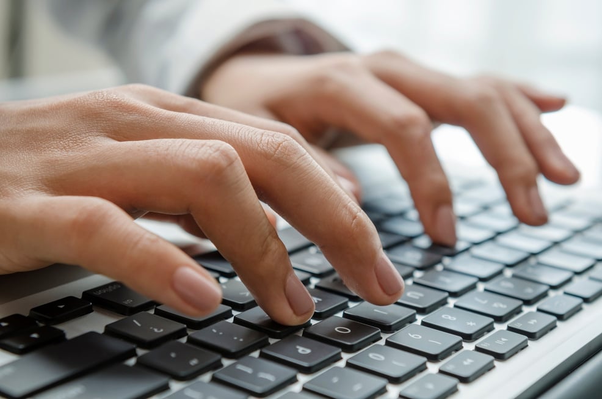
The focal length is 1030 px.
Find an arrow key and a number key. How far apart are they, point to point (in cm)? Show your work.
Arrow key: pixel (61, 310), depth ≈ 22.3 cm
Number key: pixel (459, 322), depth ≈ 23.5 cm
Difference in the image plane ≈ 8.8 cm
Depth difference = 23.5 - 22.3 = 1.2 cm
Straight-line distance = √(difference in the image plane² + depth difference²) = √(8.8² + 1.2²) = 8.9 cm
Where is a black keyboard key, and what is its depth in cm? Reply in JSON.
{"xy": [181, 360], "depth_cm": 20.5}
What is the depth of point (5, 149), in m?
0.252
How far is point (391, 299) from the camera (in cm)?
23.8
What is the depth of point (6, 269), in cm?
23.7
